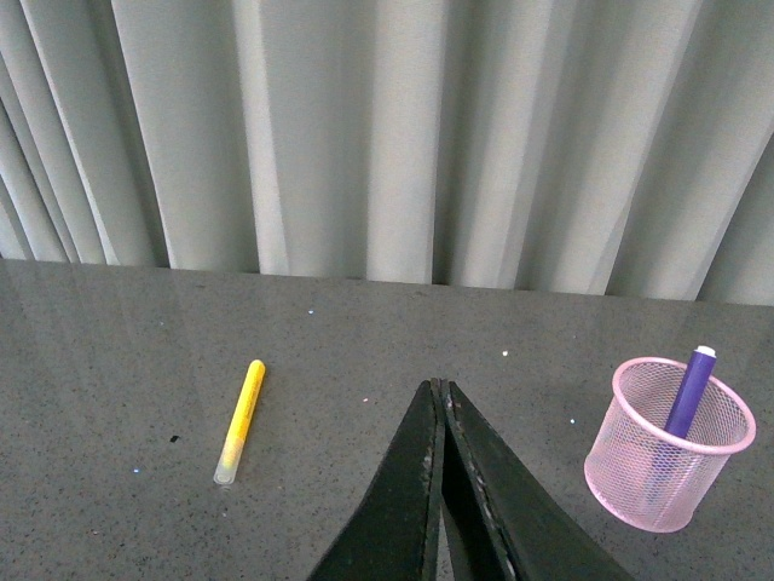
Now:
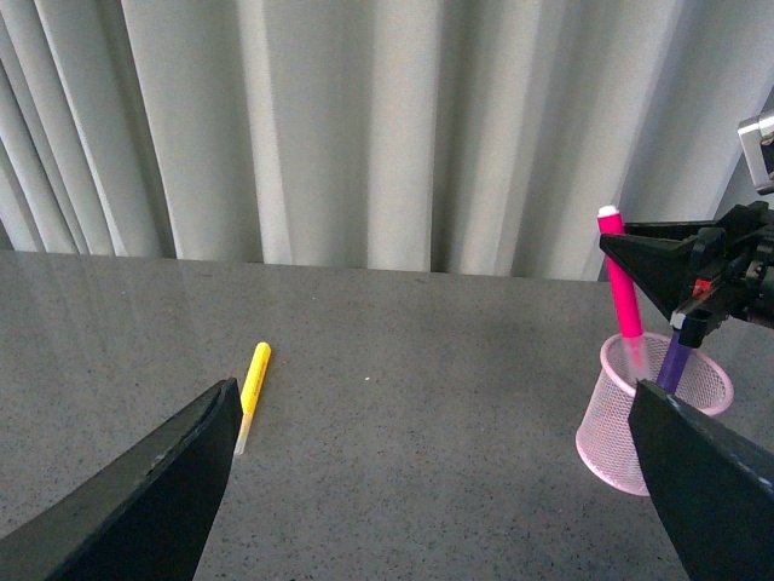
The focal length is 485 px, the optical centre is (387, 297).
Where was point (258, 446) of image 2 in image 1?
[249, 474]
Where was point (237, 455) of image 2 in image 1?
[227, 485]
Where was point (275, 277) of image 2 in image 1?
[271, 289]
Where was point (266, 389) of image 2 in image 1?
[259, 411]
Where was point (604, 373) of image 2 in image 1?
[615, 401]
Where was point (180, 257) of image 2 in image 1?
[174, 266]
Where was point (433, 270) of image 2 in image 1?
[435, 282]
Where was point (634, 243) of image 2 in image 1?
moved
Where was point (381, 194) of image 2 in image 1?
[382, 204]
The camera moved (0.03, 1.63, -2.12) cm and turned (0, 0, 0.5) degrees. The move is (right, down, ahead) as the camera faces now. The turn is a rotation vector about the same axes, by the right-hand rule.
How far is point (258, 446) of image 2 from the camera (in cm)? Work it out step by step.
Same point in image 1: (249, 474)
Lens distortion: small
Corrected for the turn = (249, 474) rotated by (0, 0, -0.5) degrees = (251, 475)
Parallax in y = 475 - 446 = 29 px
Pixels from centre = 475 - 297 = 178 px
Depth = (focal length × move down - pixels from centre × move ahead) / parallax = (485 × 1.63 - 178 × (-2.12)) / 29 = (790.55 - (-377.36)) / 29 = 1167.91 / 29 = 40.3 cm
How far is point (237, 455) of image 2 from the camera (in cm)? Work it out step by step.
Same point in image 1: (227, 485)
Lens distortion: small
Corrected for the turn = (227, 485) rotated by (0, 0, -0.5) degrees = (229, 486)
Parallax in y = 486 - 455 = 31 px
Pixels from centre = 486 - 297 = 189 px
Depth = (focal length × move down - pixels from centre × move ahead) / parallax = (485 × 1.63 - 189 × (-2.12)) / 31 = (790.55 - (-400.68)) / 31 = 1191.23 / 31 = 38.4 cm
